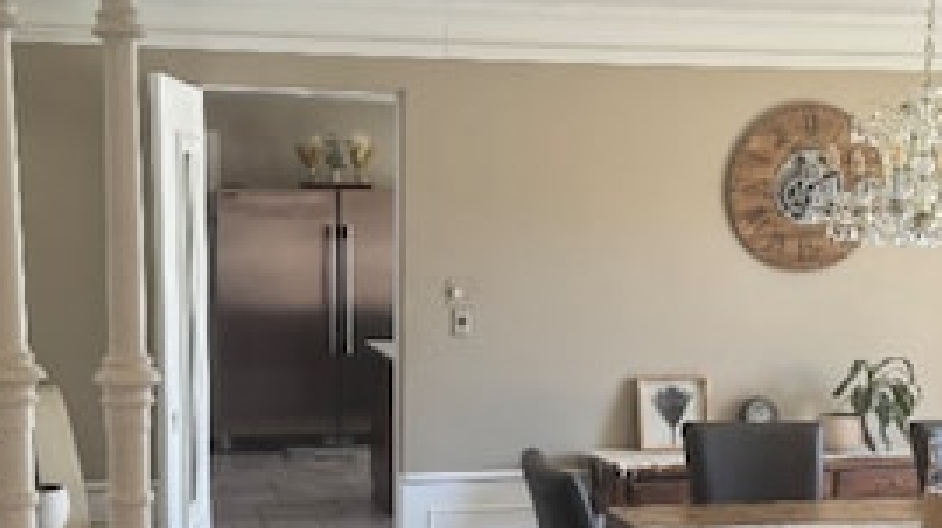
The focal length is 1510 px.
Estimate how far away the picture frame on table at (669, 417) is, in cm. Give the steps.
Edges: (670, 375), (670, 450)
Actual size: about 29.1 cm
Apparent size = 450 - 375 = 75 px
Depth = focal length * actual size / apparent size = 1510 * 29.1 / 75 = 585.9 cm
